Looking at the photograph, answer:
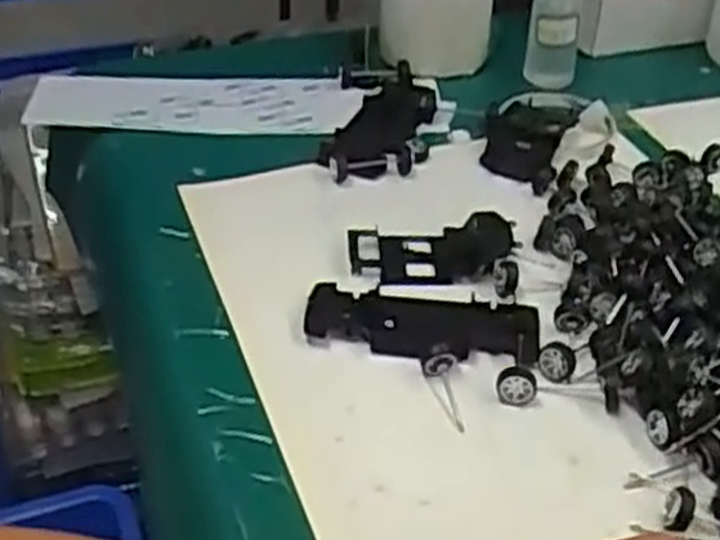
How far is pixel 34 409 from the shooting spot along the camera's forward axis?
3.355 ft

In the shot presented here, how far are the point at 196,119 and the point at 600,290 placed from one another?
34.1cm

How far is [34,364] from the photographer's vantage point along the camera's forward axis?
0.976 metres

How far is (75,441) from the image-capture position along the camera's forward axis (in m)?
1.046

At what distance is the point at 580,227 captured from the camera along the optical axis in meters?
0.595

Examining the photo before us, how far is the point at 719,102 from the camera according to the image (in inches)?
29.81

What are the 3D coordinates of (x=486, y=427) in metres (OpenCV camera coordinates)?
(0.062, 0.077, 0.493)

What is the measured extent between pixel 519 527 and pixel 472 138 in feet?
1.060

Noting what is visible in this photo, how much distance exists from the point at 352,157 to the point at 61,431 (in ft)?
1.748

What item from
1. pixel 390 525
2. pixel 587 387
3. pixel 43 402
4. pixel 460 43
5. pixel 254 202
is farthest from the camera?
pixel 43 402

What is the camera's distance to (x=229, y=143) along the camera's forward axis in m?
0.719

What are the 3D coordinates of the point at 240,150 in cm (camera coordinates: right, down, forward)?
(-8.5, -8.6, 72.1)

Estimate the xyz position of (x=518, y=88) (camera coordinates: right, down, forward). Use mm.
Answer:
(123, -141, 777)

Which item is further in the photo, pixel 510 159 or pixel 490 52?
pixel 490 52

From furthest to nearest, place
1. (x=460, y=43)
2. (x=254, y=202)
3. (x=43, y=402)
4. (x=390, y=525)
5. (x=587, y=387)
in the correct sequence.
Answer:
(x=43, y=402) → (x=460, y=43) → (x=254, y=202) → (x=587, y=387) → (x=390, y=525)

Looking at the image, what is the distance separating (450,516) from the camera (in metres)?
0.453

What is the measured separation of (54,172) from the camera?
763 millimetres

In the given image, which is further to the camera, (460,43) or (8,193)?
(8,193)

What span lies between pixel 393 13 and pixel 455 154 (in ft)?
0.383

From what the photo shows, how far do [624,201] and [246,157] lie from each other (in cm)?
26.6

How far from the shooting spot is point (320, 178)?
662 millimetres

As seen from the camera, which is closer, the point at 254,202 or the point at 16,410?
the point at 254,202

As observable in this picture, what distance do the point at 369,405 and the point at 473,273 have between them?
4.58 inches
